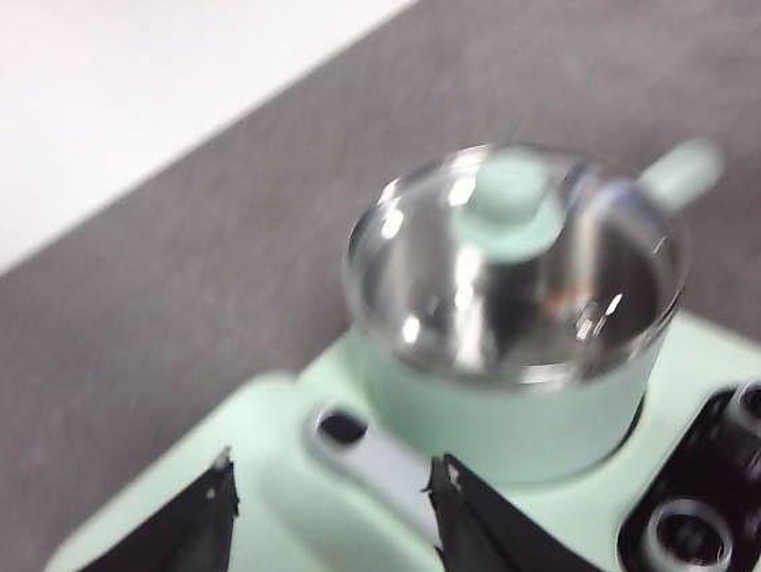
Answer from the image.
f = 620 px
How far should the end effector advance along its axis to be level with the steamer at 502,410?
Answer:
Something like 13.1 cm.
Sideways adjustment for the steamer at 502,410?
Answer:
From here, 7.1 cm to the right.
